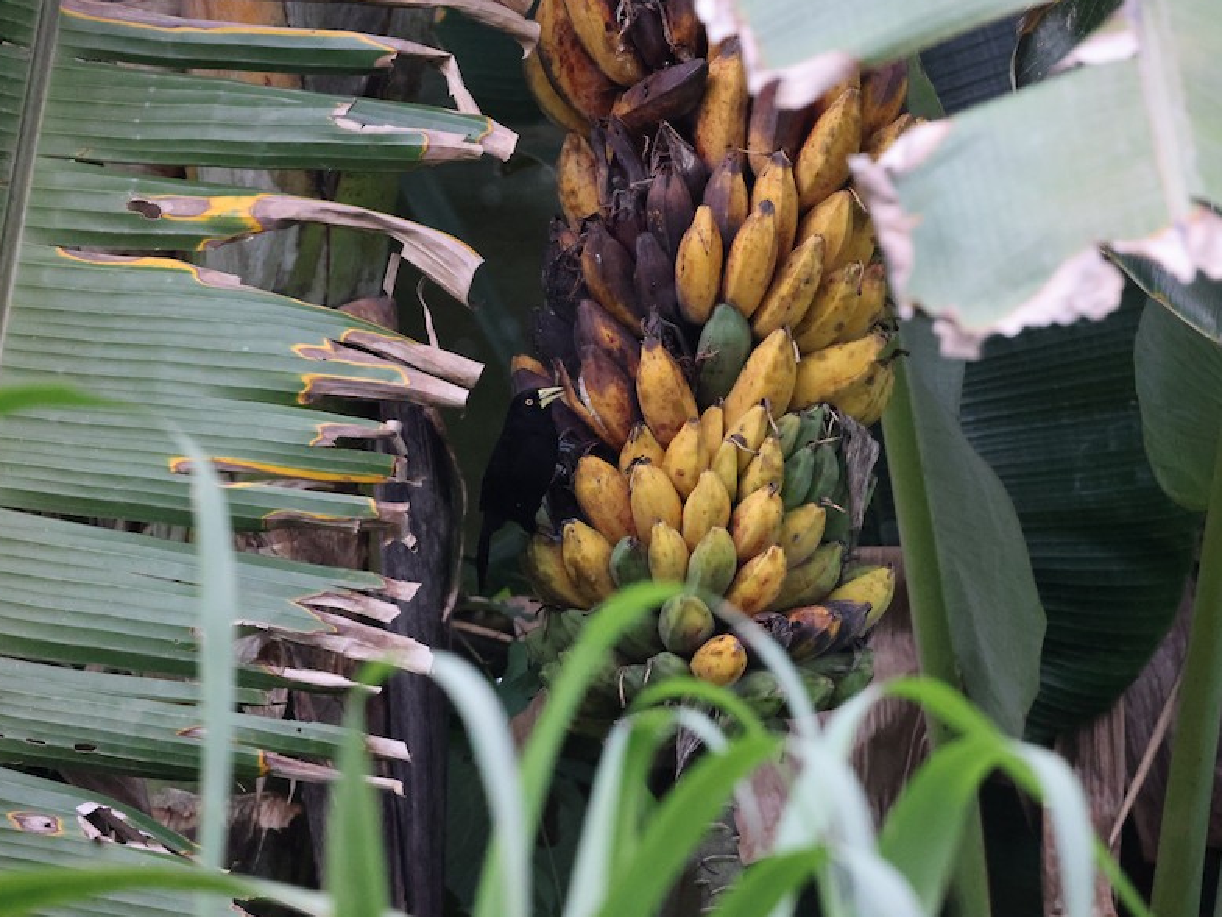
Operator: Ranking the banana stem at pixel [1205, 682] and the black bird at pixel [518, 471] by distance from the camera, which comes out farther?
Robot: the banana stem
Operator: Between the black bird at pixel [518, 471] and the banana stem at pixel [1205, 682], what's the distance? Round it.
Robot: 0.7 meters
